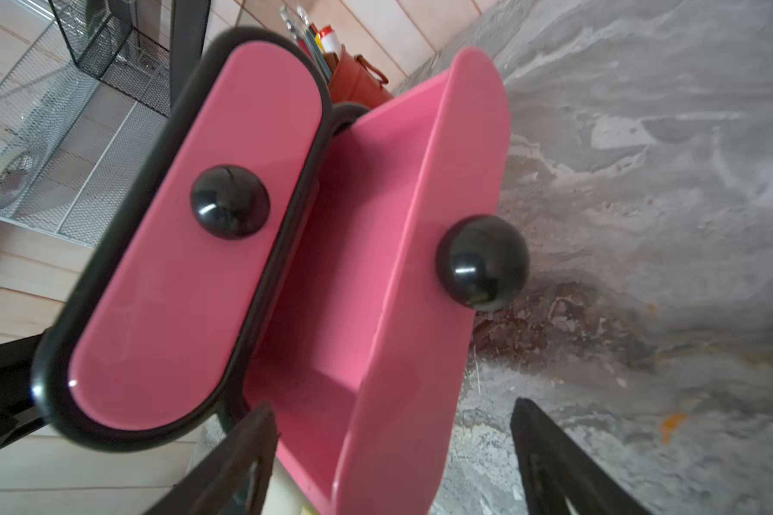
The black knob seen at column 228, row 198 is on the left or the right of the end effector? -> left
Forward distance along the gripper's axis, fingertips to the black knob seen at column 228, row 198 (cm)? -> Roughly 4.9 centimeters ahead of the tips.
